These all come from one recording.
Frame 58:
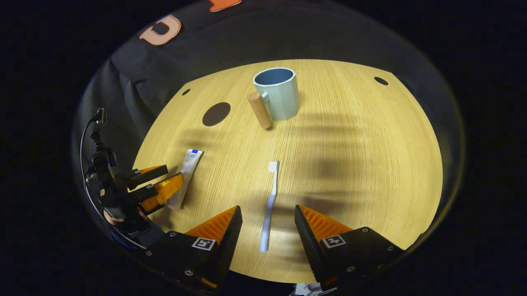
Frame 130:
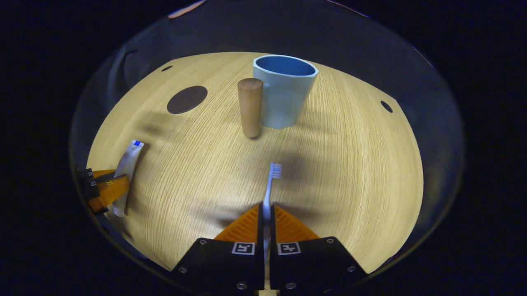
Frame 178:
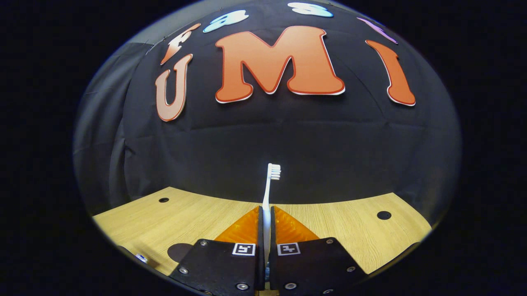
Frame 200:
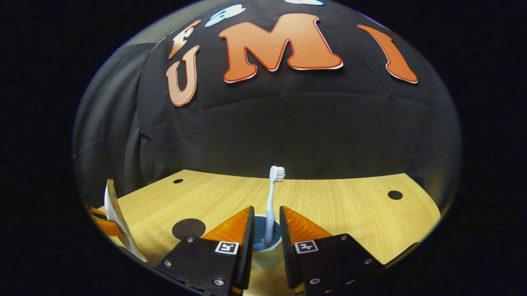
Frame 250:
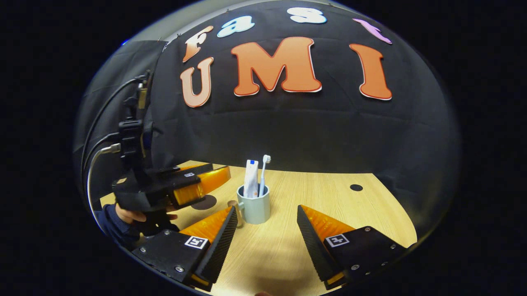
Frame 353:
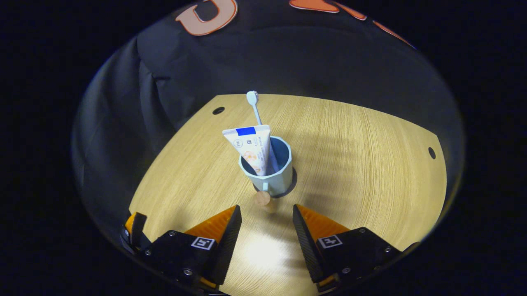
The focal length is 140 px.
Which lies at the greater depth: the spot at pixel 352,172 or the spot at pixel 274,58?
spot at pixel 274,58
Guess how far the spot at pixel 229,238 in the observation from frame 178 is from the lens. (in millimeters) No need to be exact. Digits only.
73
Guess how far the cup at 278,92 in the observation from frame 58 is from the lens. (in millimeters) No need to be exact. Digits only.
199
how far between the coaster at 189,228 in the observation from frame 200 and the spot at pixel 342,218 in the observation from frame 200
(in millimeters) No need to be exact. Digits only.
346
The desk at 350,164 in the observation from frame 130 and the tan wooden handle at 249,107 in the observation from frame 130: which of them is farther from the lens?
desk
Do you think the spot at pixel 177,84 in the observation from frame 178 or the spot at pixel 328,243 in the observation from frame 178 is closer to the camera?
spot at pixel 328,243 in the observation from frame 178
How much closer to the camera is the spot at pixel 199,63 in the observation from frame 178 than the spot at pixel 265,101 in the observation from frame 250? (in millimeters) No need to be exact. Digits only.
182
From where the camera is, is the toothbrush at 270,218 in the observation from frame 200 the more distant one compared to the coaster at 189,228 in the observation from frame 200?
no
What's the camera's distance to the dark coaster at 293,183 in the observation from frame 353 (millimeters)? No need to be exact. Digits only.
248
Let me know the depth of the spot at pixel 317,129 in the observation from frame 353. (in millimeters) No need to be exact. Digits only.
325
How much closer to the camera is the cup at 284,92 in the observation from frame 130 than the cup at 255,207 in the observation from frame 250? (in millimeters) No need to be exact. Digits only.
127
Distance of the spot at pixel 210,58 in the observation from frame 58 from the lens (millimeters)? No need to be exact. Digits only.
414
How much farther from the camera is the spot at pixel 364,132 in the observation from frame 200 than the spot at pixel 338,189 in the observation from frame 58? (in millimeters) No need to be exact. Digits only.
112
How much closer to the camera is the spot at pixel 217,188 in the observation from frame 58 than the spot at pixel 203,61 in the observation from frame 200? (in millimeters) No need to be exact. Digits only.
96
